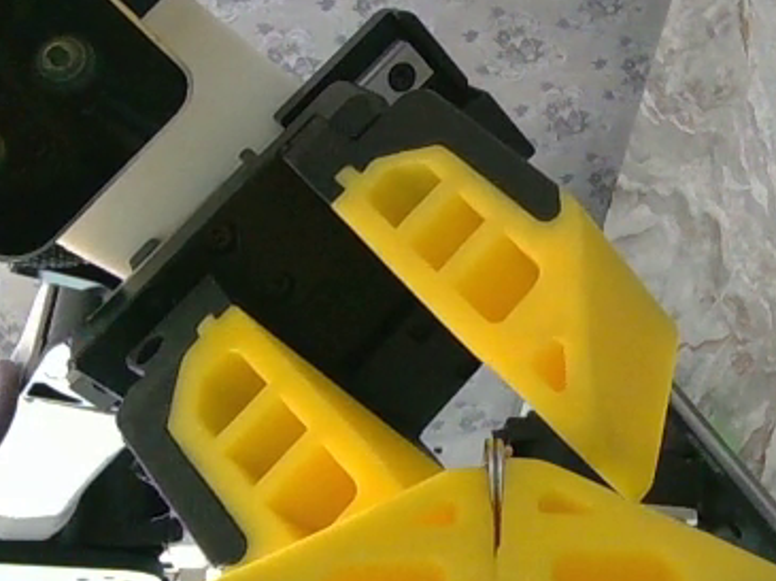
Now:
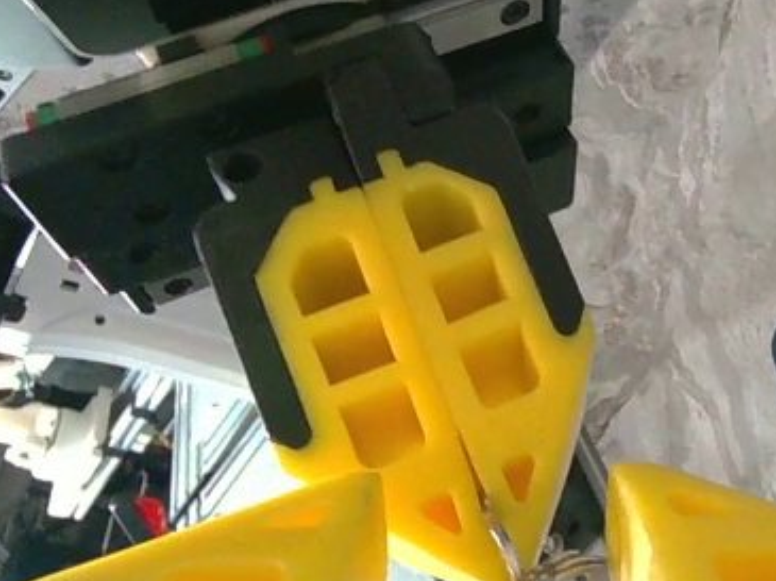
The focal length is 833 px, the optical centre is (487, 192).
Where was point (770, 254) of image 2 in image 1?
out of view
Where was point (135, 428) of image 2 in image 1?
hidden
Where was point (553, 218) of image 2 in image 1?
[654, 265]
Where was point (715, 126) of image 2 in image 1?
[766, 127]
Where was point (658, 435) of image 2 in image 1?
out of view
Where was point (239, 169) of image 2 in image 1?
moved
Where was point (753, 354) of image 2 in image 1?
out of view
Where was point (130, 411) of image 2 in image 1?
hidden
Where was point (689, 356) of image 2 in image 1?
out of view
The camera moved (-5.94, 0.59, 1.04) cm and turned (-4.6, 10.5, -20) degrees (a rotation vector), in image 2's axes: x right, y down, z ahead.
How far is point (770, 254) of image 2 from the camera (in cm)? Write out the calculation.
Same point in image 1: out of view, so can't triangulate
Depth by eye ~ 48.6 cm
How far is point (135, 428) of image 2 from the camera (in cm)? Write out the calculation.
Same point in image 1: hidden, so can't triangulate
Depth by eye ~ 128.5 cm
